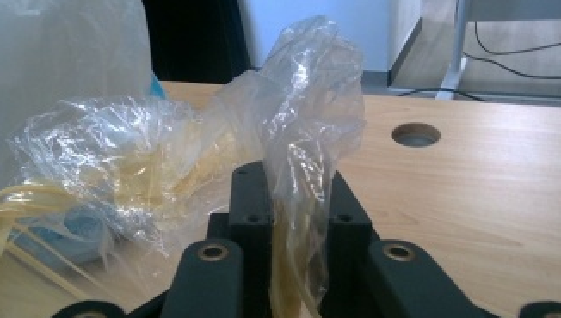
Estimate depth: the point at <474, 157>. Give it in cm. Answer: approx. 38.2 cm
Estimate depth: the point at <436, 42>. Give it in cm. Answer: approx. 212.9 cm
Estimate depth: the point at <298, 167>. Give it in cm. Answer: approx. 8.9 cm
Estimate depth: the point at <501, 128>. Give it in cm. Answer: approx. 41.5 cm
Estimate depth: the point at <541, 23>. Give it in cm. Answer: approx. 211.4 cm
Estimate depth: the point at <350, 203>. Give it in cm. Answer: approx. 8.4 cm
